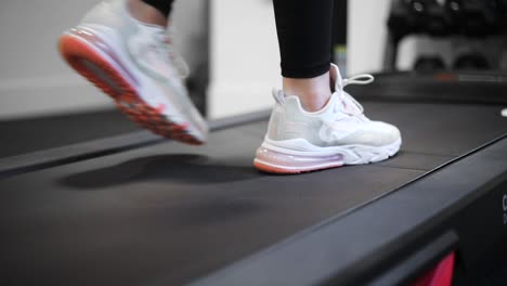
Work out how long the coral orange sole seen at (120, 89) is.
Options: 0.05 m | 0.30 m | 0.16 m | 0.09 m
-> 0.30 m
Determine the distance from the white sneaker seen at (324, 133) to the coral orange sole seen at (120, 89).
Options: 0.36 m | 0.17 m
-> 0.36 m
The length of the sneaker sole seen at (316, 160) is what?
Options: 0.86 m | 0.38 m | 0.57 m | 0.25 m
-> 0.25 m
